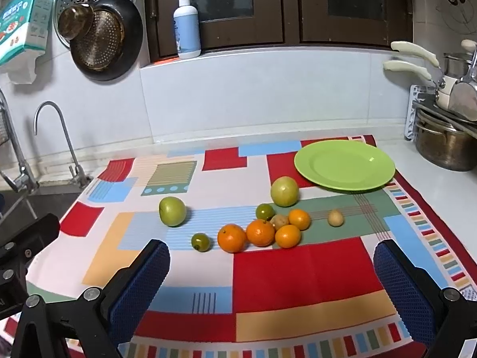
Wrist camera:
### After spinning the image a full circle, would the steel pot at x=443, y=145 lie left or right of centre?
Right

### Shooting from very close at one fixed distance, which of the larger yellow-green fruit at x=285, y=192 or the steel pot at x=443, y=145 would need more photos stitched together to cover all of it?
The steel pot

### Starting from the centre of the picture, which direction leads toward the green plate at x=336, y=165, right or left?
Right

